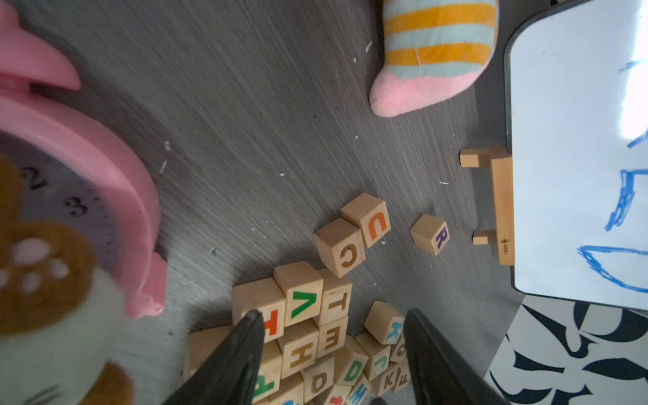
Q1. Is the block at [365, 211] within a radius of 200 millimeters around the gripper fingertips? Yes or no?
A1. yes

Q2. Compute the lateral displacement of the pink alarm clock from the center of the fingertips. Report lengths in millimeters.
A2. 86 millimeters to the left

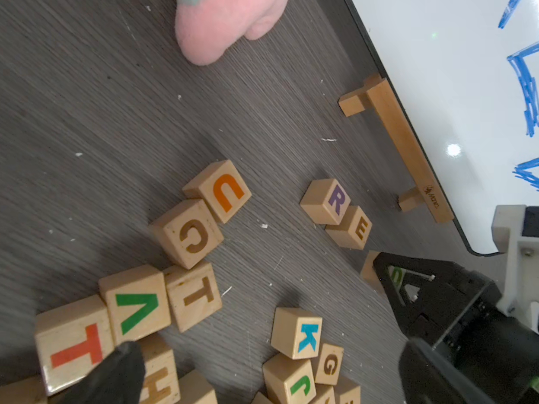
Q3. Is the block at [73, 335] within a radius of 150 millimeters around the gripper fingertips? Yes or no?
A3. yes

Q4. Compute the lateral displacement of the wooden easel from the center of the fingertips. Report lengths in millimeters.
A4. 103 millimeters to the right

